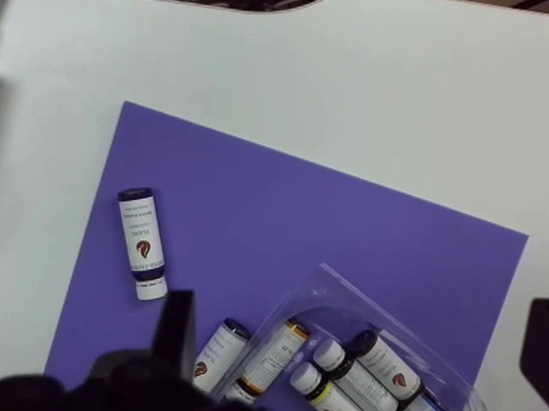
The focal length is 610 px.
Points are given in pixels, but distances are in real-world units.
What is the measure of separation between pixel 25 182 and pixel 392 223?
0.887ft

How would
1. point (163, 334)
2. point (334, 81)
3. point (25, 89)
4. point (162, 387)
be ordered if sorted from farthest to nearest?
point (334, 81) > point (25, 89) > point (163, 334) > point (162, 387)

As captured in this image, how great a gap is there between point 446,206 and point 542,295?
0.110m

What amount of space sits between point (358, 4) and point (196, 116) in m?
0.141

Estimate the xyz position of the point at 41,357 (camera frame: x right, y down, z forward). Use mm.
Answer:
(-173, 113, 443)

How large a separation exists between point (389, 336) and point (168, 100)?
0.796 feet

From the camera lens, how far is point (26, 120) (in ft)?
1.397

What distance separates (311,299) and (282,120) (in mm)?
136

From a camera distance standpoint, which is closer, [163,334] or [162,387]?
[162,387]

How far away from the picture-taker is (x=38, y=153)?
0.429 m

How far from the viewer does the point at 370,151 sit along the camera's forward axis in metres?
0.464

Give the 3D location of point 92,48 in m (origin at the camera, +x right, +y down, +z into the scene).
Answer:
(-0.126, -0.108, 0.428)

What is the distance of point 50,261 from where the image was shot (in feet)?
1.434

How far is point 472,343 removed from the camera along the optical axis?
49.0 centimetres

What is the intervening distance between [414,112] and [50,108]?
26.2 cm

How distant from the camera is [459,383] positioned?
49.3 centimetres

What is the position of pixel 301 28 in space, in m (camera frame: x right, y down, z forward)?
(0.019, -0.125, 0.449)

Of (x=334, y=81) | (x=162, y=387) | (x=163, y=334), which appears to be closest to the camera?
(x=162, y=387)

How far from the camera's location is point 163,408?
0.334 feet

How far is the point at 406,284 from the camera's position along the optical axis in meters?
0.477

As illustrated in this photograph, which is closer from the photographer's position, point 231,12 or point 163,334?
point 163,334

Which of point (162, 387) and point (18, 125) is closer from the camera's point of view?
point (162, 387)

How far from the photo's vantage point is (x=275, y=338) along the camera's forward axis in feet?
1.457
